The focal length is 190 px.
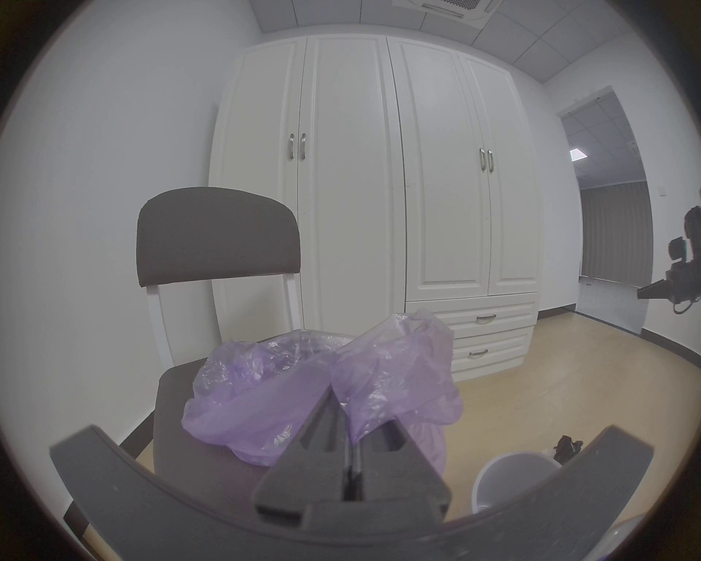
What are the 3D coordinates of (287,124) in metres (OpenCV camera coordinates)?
(-0.247, -0.619, 0.591)

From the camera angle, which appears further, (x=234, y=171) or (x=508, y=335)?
(x=508, y=335)

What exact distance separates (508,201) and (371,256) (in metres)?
0.693

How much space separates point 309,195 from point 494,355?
112.8 centimetres

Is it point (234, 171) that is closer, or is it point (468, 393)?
point (234, 171)

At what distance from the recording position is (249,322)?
0.717 metres

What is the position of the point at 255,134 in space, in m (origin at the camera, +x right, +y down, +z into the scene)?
(-0.384, -0.590, 0.592)

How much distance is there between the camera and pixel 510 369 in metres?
0.804

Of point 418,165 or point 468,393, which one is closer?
point 418,165

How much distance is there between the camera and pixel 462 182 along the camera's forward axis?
0.648 metres

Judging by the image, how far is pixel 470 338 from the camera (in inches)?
29.71

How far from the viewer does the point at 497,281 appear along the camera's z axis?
721 mm

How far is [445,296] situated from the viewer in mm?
718

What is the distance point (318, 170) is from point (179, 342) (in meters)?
0.961

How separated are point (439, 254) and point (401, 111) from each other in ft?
2.014

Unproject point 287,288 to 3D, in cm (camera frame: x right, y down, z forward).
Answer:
(-17.3, 2.0, 50.5)

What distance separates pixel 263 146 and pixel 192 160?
1.213 feet

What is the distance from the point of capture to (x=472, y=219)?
0.675 m

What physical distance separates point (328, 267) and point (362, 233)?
17.5 centimetres

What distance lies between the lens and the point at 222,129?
57.8 cm

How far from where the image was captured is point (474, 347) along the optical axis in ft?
2.514
